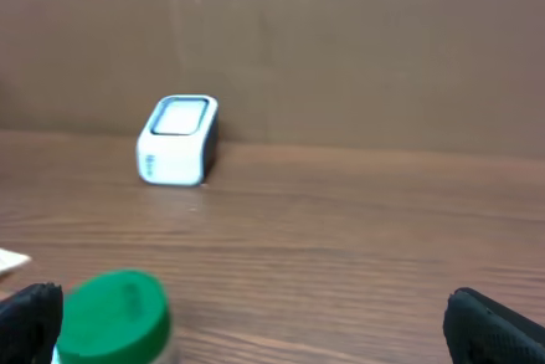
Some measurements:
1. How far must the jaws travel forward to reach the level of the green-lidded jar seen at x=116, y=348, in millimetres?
79 millimetres
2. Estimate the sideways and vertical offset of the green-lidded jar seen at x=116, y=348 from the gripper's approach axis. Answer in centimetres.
left: 7.4 centimetres; down: 10.9 centimetres
